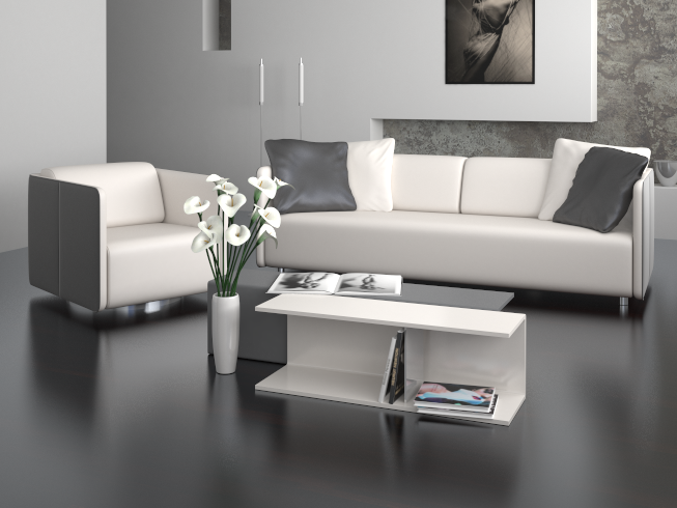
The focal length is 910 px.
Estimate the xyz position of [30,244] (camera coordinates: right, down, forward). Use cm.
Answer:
(-170, -6, 510)

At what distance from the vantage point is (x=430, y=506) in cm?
266

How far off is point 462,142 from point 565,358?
4013 mm

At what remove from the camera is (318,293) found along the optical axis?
3.75m

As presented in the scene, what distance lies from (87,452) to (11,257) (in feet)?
11.6

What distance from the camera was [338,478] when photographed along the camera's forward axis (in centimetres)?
284

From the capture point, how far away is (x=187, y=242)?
15.7 ft

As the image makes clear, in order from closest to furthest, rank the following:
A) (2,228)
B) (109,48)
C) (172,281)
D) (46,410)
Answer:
(46,410) < (172,281) < (2,228) < (109,48)

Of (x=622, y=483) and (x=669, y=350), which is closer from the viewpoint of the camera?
(x=622, y=483)

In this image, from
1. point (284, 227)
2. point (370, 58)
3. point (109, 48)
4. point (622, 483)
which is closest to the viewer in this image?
point (622, 483)

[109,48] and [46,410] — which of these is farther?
[109,48]

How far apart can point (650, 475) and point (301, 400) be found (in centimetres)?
124

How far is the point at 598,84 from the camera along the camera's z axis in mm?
7224

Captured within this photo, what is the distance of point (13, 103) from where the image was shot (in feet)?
20.8

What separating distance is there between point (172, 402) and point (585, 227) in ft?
8.48

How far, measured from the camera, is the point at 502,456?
2997 mm

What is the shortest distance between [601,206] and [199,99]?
4.65 metres

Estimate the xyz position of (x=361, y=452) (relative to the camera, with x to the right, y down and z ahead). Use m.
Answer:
(0.07, 0.61, 3.03)

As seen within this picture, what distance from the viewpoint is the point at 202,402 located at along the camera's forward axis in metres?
3.47

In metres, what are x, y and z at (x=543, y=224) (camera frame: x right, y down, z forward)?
(1.15, -0.17, 5.15)

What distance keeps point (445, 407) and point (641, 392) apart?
82 centimetres

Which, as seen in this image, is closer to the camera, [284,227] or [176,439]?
[176,439]

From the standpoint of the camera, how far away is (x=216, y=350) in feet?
12.4
